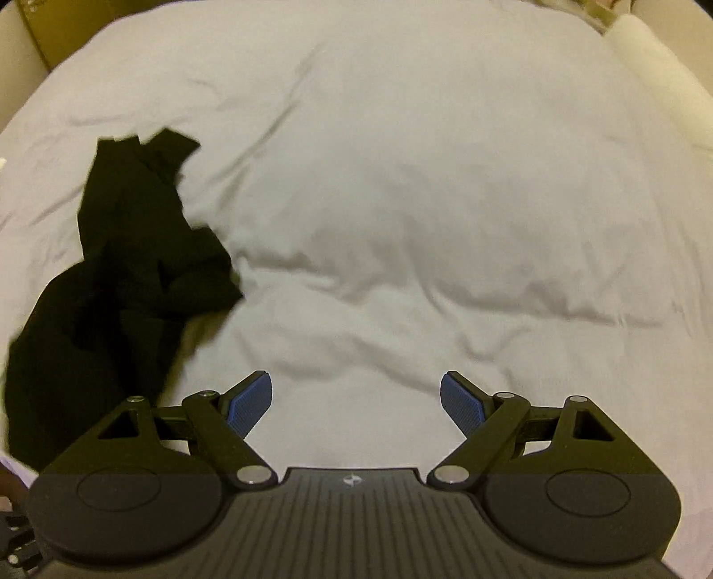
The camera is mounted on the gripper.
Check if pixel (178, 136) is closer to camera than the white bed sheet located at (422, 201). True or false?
false
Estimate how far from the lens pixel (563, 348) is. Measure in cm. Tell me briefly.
The camera sees pixel (563, 348) at a depth of 30.2 centimeters.
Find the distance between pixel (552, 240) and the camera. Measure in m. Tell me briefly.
From the viewpoint of this photo, pixel (552, 240) is 0.356 meters away.
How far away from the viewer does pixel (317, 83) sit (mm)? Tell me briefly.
Looking through the camera, pixel (317, 83) is about 449 millimeters away.
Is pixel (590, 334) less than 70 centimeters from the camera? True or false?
true
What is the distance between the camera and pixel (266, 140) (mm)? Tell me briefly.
The distance from the camera to pixel (266, 140) is 440 millimeters.
